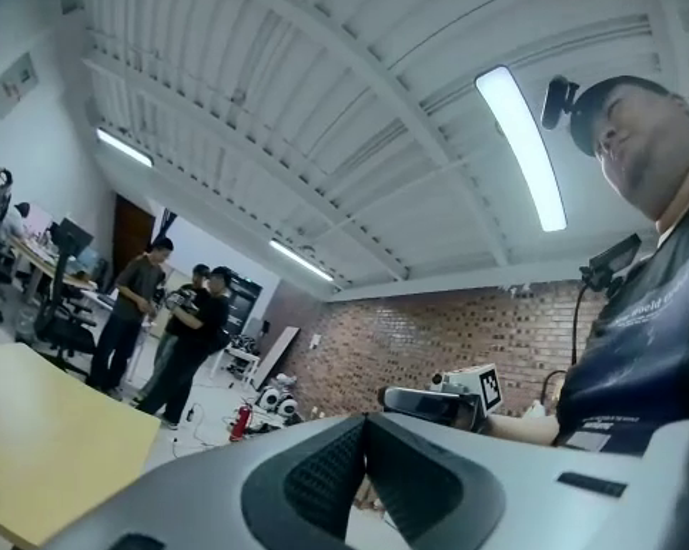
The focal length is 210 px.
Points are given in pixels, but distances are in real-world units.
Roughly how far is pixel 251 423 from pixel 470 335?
110.04 inches

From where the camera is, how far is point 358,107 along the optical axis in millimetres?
1530

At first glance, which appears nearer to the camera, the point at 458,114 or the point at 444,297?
the point at 458,114

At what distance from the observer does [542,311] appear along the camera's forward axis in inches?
57.06

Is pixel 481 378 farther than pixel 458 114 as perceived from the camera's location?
No

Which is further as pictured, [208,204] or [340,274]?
[340,274]

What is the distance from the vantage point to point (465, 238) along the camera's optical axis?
2.25 meters

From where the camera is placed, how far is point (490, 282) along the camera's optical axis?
2.03 metres

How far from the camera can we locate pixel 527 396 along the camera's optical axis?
3.897ft

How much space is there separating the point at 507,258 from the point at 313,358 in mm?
3556

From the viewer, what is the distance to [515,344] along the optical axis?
150.1cm

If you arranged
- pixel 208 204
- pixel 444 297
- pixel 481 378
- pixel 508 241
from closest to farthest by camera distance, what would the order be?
1. pixel 481 378
2. pixel 508 241
3. pixel 444 297
4. pixel 208 204

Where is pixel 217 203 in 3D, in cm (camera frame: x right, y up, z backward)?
(-212.8, 124.9, -336.0)

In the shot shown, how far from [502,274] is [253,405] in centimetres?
407.6

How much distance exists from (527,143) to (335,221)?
2.09 meters

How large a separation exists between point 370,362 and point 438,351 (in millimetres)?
1029

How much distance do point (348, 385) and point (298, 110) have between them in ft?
10.72

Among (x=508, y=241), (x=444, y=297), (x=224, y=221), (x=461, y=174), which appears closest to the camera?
(x=461, y=174)

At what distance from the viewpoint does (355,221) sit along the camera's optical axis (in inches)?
109.89

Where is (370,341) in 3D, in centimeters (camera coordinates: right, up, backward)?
(36.9, -96.1, -300.0)

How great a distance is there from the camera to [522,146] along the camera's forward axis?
0.89 meters

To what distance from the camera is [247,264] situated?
636.6cm

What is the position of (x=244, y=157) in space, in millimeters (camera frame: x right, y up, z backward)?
(-1096, 1309, -2176)
